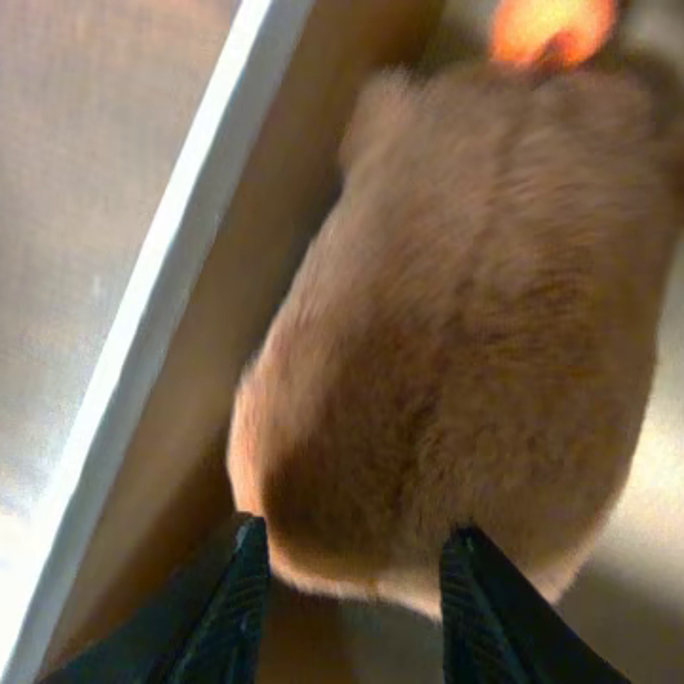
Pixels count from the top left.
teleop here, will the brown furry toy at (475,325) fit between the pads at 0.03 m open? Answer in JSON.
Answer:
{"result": false}
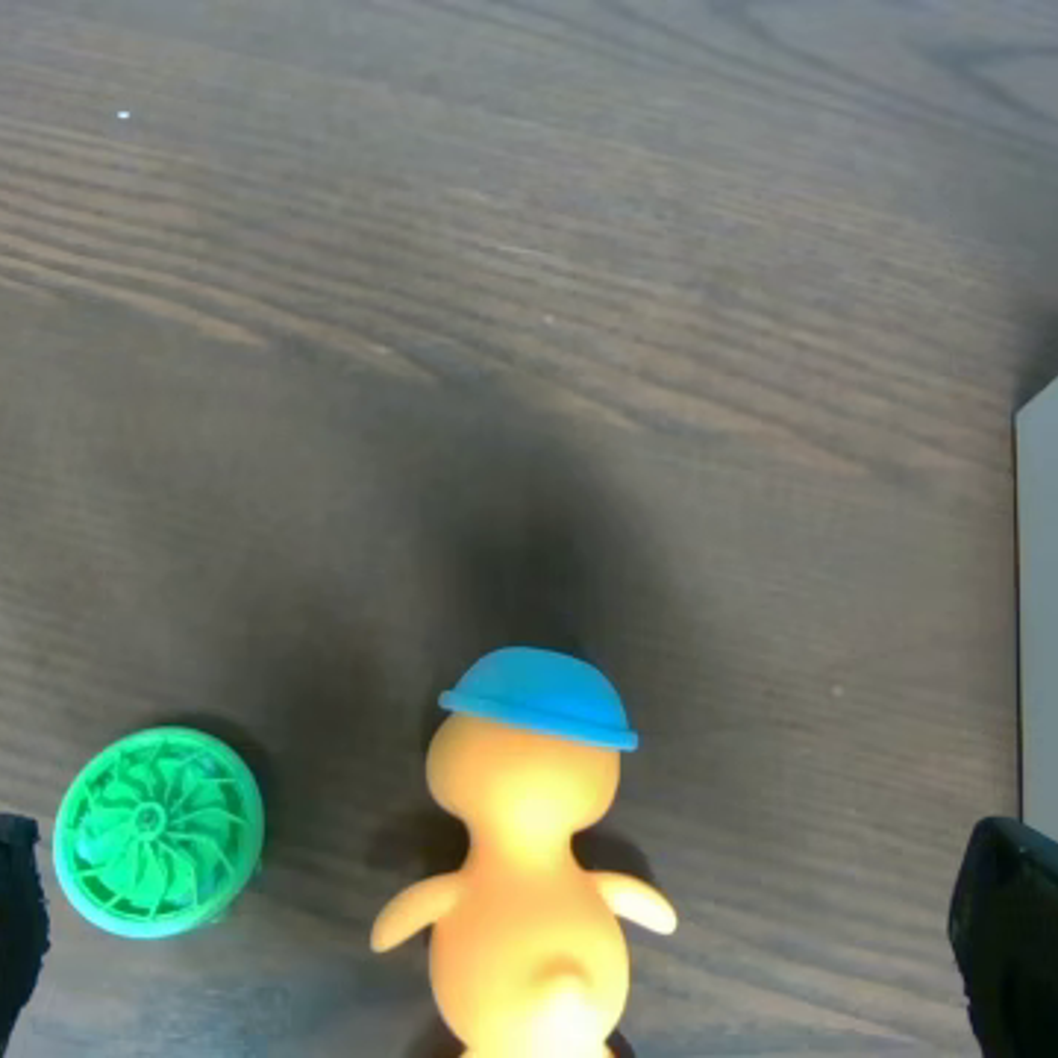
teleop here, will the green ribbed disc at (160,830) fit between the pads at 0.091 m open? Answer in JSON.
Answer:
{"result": true}
